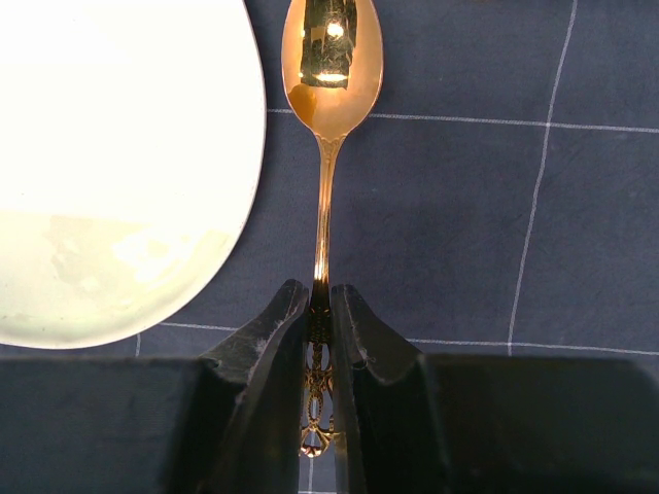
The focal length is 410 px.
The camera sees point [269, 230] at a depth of 6.9 inches.
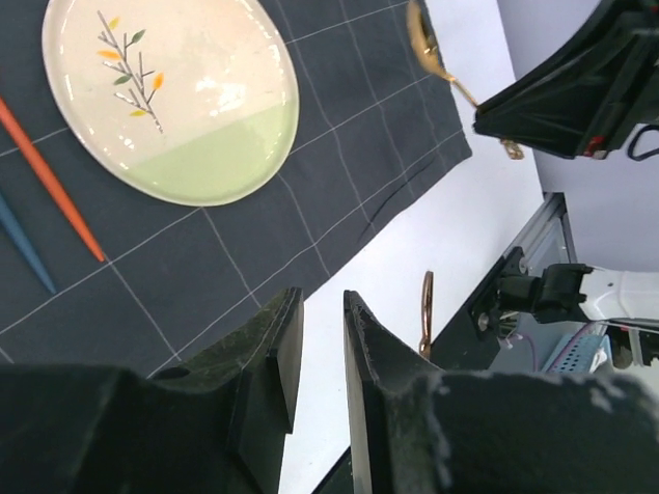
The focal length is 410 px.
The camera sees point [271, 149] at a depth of 15.6 inches.
